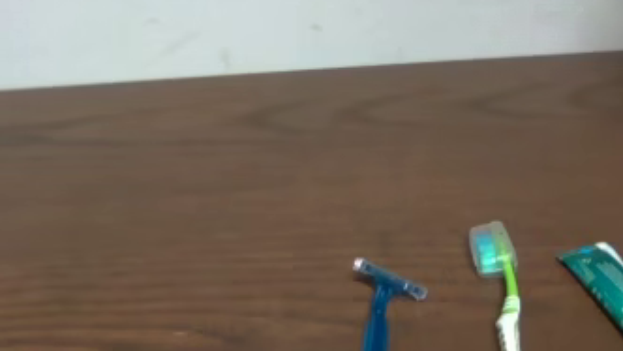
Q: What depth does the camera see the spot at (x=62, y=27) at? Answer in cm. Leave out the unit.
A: 58.6
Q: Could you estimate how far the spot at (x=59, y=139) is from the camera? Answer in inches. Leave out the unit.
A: 20.7
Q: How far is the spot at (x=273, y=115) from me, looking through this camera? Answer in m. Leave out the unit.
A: 0.539
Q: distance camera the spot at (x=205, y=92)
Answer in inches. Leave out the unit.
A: 23.1
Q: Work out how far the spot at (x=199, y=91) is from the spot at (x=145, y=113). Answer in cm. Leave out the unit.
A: 6.0
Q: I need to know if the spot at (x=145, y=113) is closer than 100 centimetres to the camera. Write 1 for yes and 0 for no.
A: 1
